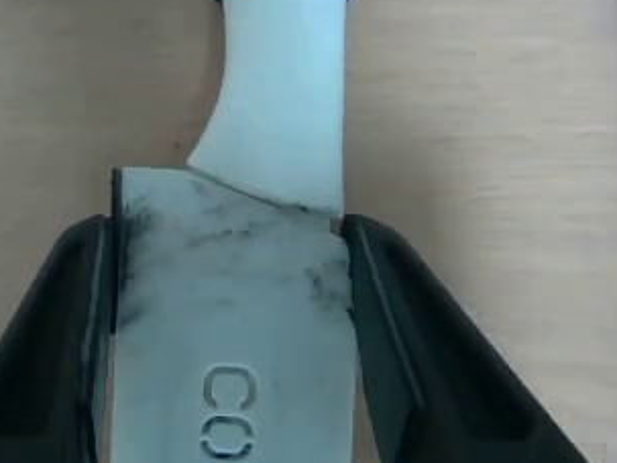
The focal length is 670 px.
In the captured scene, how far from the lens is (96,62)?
0.165 m

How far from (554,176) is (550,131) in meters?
0.011

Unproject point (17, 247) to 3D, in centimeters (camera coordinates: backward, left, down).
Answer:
(-15.2, 7.1, 0.4)

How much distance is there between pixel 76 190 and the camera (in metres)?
0.157

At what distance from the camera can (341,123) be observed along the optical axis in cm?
15.4

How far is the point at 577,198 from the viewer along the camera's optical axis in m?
0.175

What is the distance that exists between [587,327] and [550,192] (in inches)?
1.30

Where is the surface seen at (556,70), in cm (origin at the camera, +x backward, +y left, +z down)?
(-18.0, -6.0, -4.0)

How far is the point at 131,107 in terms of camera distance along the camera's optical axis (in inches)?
6.44

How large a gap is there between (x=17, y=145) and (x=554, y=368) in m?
0.139

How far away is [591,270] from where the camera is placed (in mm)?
173

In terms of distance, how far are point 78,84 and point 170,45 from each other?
0.026 meters

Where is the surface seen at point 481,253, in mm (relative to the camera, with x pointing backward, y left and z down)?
(-168, -40, 6)

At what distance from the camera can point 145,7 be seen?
0.556 feet

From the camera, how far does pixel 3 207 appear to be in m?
0.154

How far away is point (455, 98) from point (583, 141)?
3.3 cm

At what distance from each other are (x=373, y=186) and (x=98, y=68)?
75mm

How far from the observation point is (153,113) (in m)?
0.164
